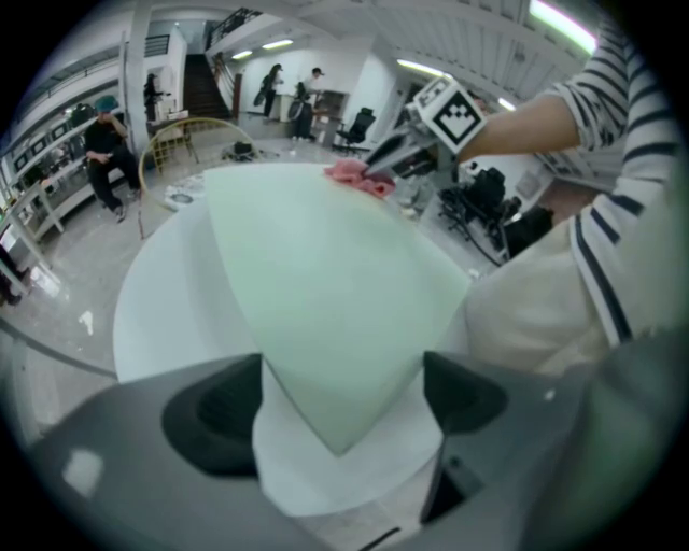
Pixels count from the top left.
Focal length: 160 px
Please report the distance between the lens and the spot at <393, 200>. [inches] -> 87.0
Where in the image can you see the cloth? (Use "skip" if it's out of view.) -> <359, 179>
How far from the camera would you say the spot at <356, 254> is? [inches] -> 5.0
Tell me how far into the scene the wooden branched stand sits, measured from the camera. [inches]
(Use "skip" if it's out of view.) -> skip
